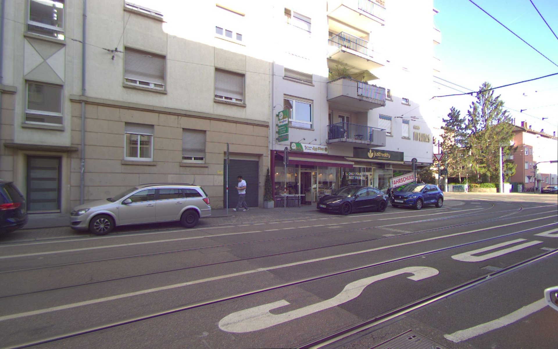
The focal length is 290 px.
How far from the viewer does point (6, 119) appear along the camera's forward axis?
10457mm

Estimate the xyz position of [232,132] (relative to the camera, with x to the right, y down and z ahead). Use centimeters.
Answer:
(-261, -229, 1540)

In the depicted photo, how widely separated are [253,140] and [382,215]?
784 centimetres

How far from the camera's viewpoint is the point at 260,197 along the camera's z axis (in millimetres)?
16430

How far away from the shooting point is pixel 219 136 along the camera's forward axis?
1501cm

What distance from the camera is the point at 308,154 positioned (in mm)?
18015

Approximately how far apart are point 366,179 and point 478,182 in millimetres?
43476

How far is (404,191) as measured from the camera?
18.0m

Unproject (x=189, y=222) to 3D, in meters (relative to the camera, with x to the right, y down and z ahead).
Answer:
(-3.30, 1.61, 10.35)

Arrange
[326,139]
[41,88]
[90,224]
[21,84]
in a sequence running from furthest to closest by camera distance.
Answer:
[326,139] > [41,88] > [21,84] > [90,224]

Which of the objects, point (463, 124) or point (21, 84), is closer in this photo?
point (21, 84)

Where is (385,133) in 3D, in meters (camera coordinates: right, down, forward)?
(8.27, -3.31, 22.66)

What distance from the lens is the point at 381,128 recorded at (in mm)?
22639

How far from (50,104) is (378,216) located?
16.4 metres

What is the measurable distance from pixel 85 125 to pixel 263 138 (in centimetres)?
851

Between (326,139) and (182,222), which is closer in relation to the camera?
(182,222)

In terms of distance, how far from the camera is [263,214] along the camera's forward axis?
523 inches

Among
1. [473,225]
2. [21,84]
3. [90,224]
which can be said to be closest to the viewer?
[90,224]

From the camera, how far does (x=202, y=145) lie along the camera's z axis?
14.7 metres

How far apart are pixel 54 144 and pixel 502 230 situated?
629 inches

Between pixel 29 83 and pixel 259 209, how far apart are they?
11702mm

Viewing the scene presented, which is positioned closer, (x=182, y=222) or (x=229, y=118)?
(x=182, y=222)

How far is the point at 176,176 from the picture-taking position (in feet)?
45.2
